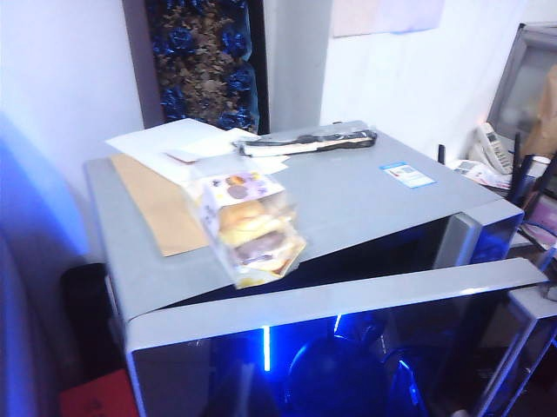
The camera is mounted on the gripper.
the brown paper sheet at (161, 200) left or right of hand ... left
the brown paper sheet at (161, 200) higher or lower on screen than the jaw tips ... higher
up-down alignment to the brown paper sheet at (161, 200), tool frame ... 12 cm down
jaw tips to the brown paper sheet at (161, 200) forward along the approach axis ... 32 cm
